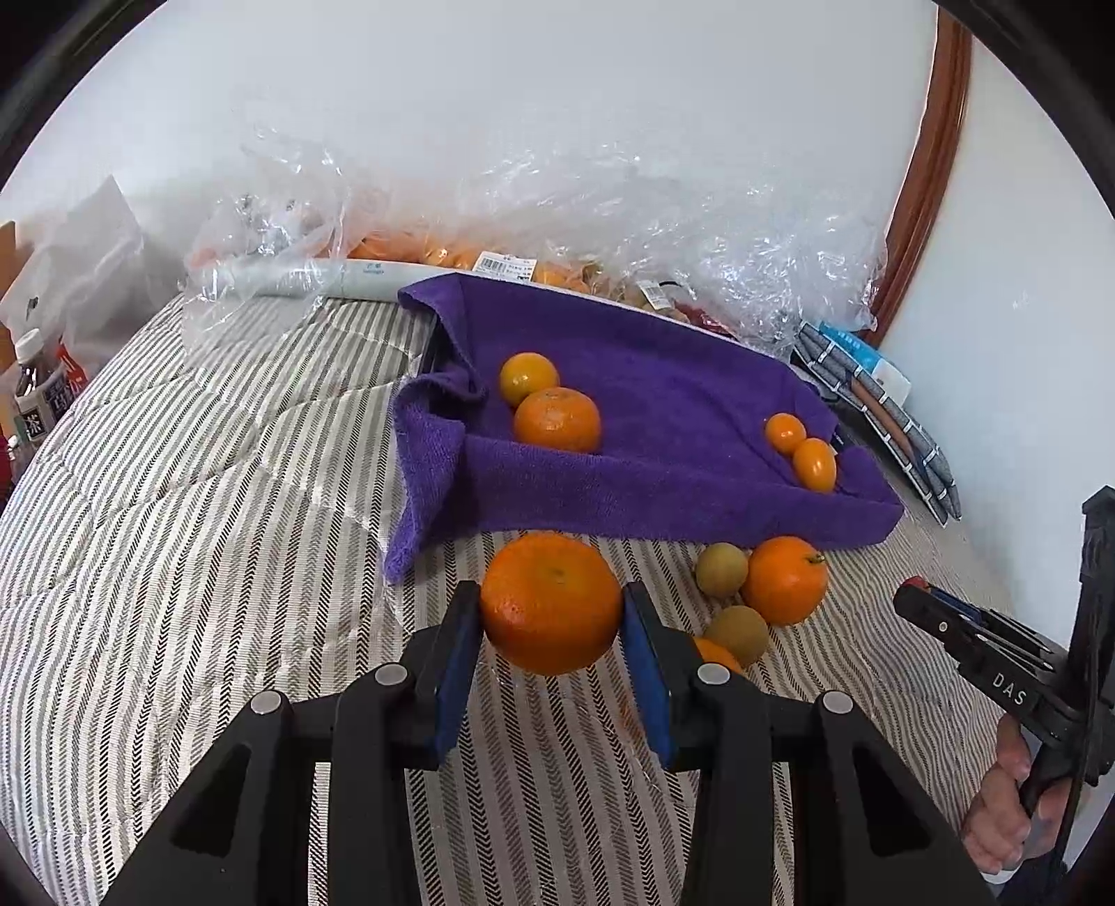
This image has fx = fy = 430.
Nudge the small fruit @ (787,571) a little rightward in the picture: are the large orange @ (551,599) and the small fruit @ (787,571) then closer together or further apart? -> further apart
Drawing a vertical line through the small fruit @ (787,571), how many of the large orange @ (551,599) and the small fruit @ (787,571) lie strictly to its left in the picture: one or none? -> one
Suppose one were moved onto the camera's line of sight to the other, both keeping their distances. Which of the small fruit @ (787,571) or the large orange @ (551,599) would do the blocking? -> the large orange
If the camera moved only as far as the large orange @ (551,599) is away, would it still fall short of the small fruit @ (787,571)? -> yes
